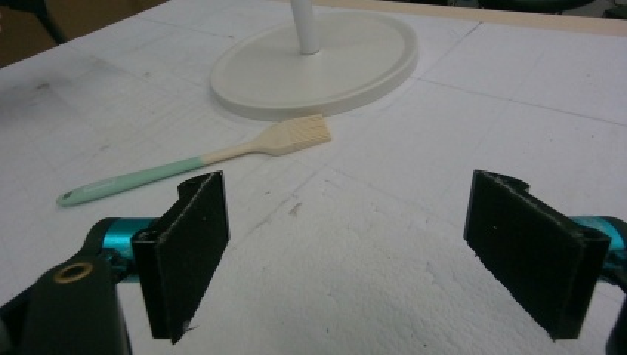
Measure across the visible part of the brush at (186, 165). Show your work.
Physical span ≈ 20.3 cm
Edge pixels: (58, 202), (327, 125)
Span in pixels = √((327 − 58)² + (202 − 125)²) = 280 px
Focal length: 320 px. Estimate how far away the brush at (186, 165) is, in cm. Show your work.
Depth = focal length × physical span / span in pixels = 320 × 20.3 / 280 = 23.2 cm
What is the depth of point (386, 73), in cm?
26.7
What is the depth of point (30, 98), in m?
0.40
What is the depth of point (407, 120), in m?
0.23
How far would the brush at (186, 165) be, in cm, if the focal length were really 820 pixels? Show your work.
Depth = focal length × physical span / span in pixels = 820 × 20.3 / 280 = 59.5 cm
